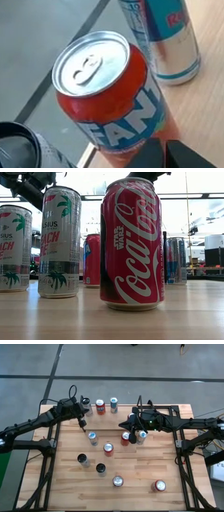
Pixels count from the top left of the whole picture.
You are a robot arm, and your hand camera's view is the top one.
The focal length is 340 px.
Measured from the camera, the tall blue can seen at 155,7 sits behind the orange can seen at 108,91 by 7 cm.
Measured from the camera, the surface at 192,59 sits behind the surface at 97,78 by 11 cm.
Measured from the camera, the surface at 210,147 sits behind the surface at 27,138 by 12 cm.
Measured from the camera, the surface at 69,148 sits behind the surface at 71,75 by 127 cm.
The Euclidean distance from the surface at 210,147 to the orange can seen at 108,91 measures 13 cm.
